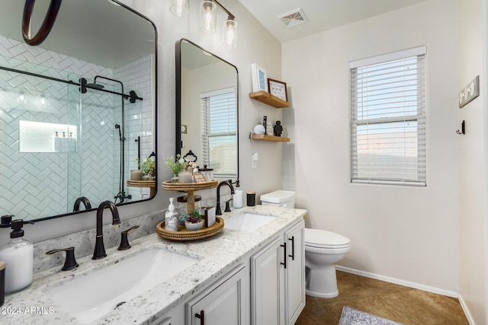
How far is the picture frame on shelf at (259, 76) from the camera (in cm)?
235.2
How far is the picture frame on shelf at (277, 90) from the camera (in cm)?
271.5
